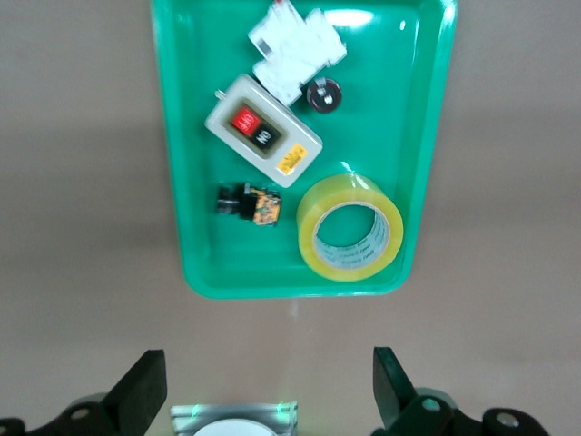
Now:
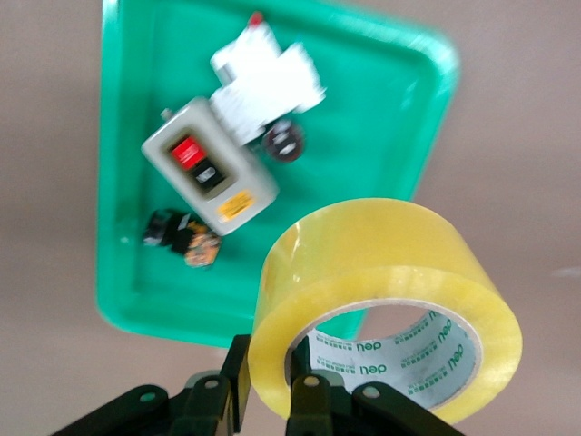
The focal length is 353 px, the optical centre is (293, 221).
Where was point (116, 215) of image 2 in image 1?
[189, 195]
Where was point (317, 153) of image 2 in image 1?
[347, 103]
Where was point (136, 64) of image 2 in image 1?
[185, 59]
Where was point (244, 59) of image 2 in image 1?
[274, 32]
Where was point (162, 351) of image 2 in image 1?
[243, 316]
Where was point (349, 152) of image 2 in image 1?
[375, 95]
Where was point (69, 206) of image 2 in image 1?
[146, 199]
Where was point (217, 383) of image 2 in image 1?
on the gripper
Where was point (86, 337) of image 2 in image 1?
[177, 315]
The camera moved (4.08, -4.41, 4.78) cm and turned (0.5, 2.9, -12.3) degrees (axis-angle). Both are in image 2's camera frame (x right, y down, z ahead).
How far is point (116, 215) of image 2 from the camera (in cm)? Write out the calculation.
Same point in image 1: (189, 195)
Lens distortion: small
Without the rotation = (189, 195) rotated by (-0.5, -2.9, 12.3) degrees = (177, 174)
Parallax in x = 177 - 116 = 61 px
Pixels from centre = 177 - 293 = -116 px
Depth = (focal length * move right - pixels from centre * move ahead) / parallax = (353 * 4.08 - (-116) * 4.78) / 61 = (1440.24 - (-554.48)) / 61 = 1994.72 / 61 = 32.7 cm
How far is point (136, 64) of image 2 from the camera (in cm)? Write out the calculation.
Same point in image 1: (185, 59)
Lens distortion: small
Without the rotation = (185, 59) rotated by (-0.5, -2.9, 12.3) degrees = (203, 39)
Parallax in x = 203 - 136 = 67 px
Pixels from centre = 203 - 293 = -90 px
Depth = (focal length * move right - pixels from centre * move ahead) / parallax = (353 * 4.08 - (-90) * 4.78) / 67 = (1440.24 - (-430.2)) / 67 = 1870.44 / 67 = 27.9 cm
